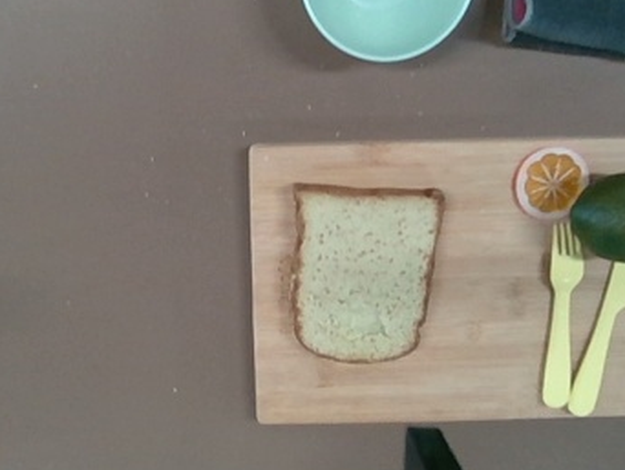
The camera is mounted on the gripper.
Q1. what depth is point x=609, y=101 at
Answer in inches. Round it. Return JSON.
A1. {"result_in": 22}

Q2. What's the z-distance of point x=419, y=386 from the camera, in inches? Round it. Return JSON.
A2. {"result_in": 24}

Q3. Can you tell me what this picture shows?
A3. It shows a kitchen-like setup seen from above, with a slice of bread, pale yellow utensils and a few other items laid out on a flat surface.

Q4. I'd like the distance from the camera to the board at x=465, y=280. Answer in inches. Round it. Return JSON.
A4. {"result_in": 23}

Q5. Depth estimate for point x=439, y=79, please. Answer in inches. Round it. Return JSON.
A5. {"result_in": 22}

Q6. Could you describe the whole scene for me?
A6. A slice of bread lies on a rectangular board, with a pale yellow fork, another pale yellow utensil, a dark green rounded object and an orange citrus-slice item toward the right. Part of a mint green bowl and some dark bluish fabric-like material show at the top. The brownish-grey surface around the board has a few crumbs scattered on it.

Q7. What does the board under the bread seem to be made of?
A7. It seems to be made of light-coloured wood.

